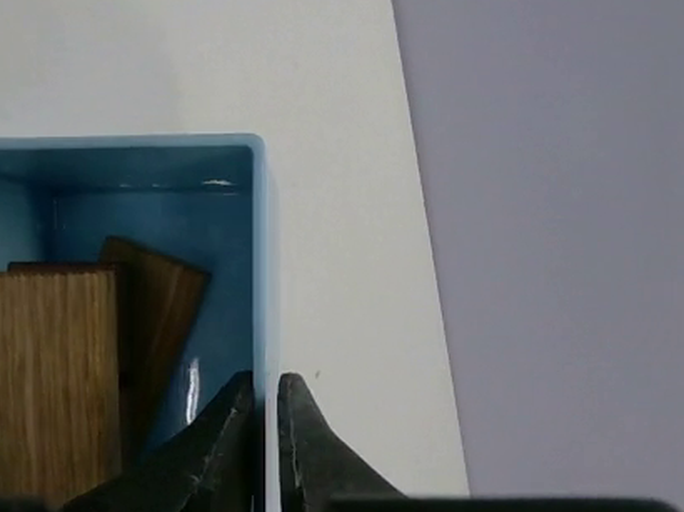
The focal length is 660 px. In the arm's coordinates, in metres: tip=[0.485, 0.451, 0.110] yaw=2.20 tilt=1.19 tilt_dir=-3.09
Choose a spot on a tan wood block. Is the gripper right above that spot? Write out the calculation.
Tan wood block: pixel (47, 376)
Where the gripper would land: (168, 379)
Error right in the image ≈ -0.032 m
Error up in the image ≈ 0.004 m
Image right, in the arm's axes = (cos(yaw), sin(yaw)) = (cos(2.20), sin(2.20)) = (-0.589, 0.808)
Image up, in the arm's axes = (-sin(yaw), cos(yaw)) = (-0.808, -0.589)
Move = error right × image right + error up × image up = -0.032 × (-0.589, 0.808) + 0.004 × (-0.808, -0.589) = (0.016, -0.028) m
Target = tip + move = (0.485, 0.451) + (0.016, -0.028) = (0.501, 0.423) m
Length of the move = √(0.016² + (-0.028)²) = 0.032 m
Lined up (within 0.02 m)? 0.032 ≥ 0.02, so no
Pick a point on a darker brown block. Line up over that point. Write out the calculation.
Darker brown block: pixel (160, 317)
Where the gripper would land: (168, 379)
Error right in the image ≈ -0.003 m
Error up in the image ≈ 0.016 m
Image right, in the arm's axes = (cos(yaw), sin(yaw)) = (cos(2.20), sin(2.20)) = (-0.589, 0.808)
Image up, in the arm's axes = (-sin(yaw), cos(yaw)) = (-0.808, -0.589)
Move = error right × image right + error up × image up = -0.003 × (-0.589, 0.808) + 0.016 × (-0.808, -0.589) = (-0.011, -0.012) m
Target = tip + move = (0.485, 0.451) + (-0.011, -0.012) = (0.474, 0.439) m
Length of the move = √((-0.011)² + (-0.012)²) = 0.016 m
Lined up before the move (within 0.02 m)? 0.016 < 0.02, so yes
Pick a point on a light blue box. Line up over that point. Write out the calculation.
Light blue box: pixel (85, 159)
Where the gripper would land: (168, 379)
Error right in the image ≈ -0.031 m
Error up in the image ≈ 0.050 m
Image right, in the arm's axes = (cos(yaw), sin(yaw)) = (cos(2.20), sin(2.20)) = (-0.589, 0.808)
Image up, in the arm's axes = (-sin(yaw), cos(yaw)) = (-0.808, -0.589)
Move = error right × image right + error up × image up = -0.031 × (-0.589, 0.808) + 0.050 × (-0.808, -0.589) = (-0.022, -0.054) m
Target = tip + move = (0.485, 0.451) + (-0.022, -0.054) = (0.463, 0.397) m
Length of the move = √((-0.022)² + (-0.054)²) = 0.058 m
Lined up before the move (within 0.02 m)? 0.058 ≥ 0.02, so no
